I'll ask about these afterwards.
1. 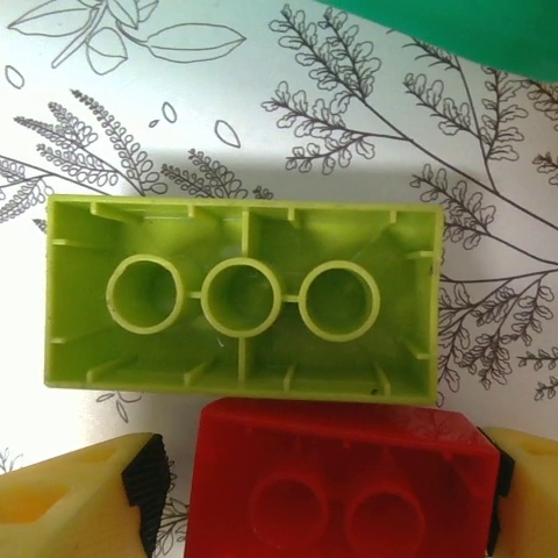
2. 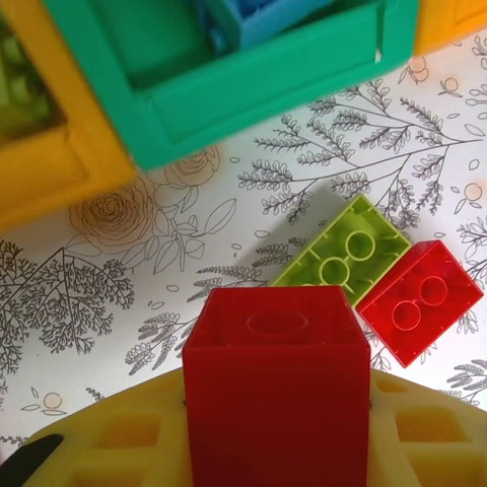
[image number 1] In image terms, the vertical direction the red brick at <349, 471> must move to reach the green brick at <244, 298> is up.
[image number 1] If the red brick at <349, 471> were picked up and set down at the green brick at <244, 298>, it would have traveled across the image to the left.
